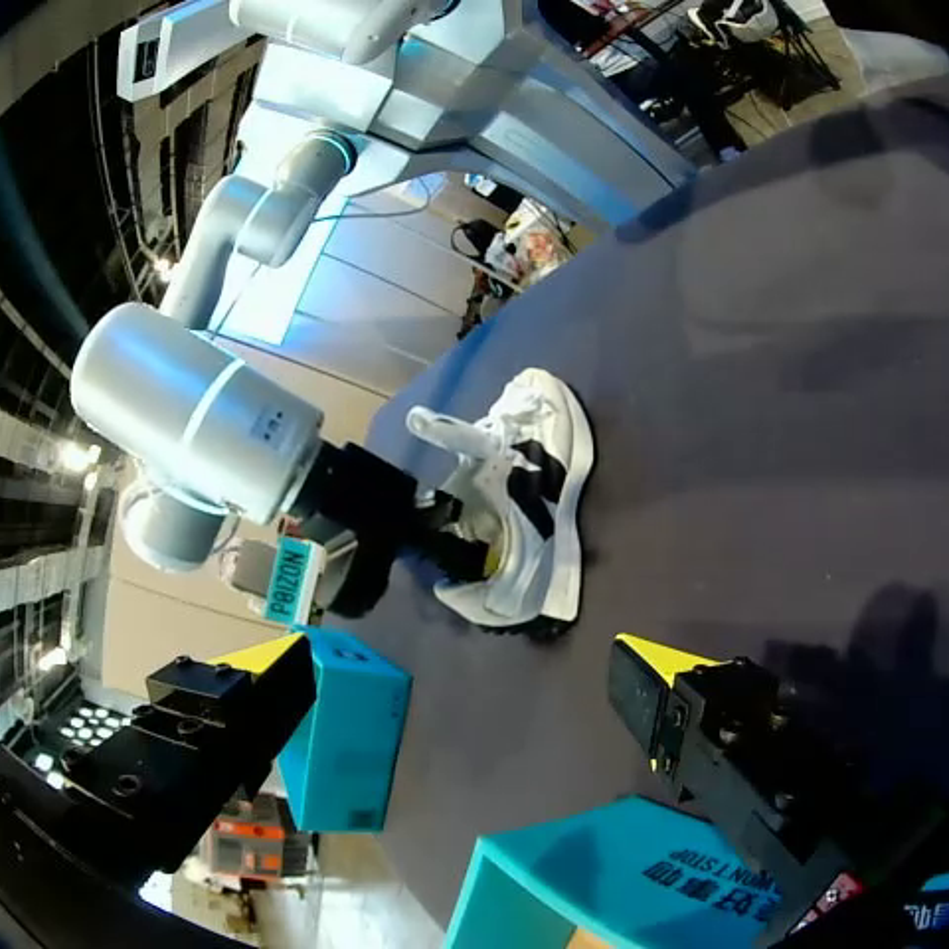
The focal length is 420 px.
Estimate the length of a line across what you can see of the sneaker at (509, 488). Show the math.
True size ≈ 23.8 cm
Edge pixels: (495, 403), (534, 635)
Size in pixels = √((534 − 495)² + (635 − 403)²) = 235 px
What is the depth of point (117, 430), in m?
0.213
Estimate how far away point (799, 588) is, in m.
0.196
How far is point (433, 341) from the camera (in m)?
2.701
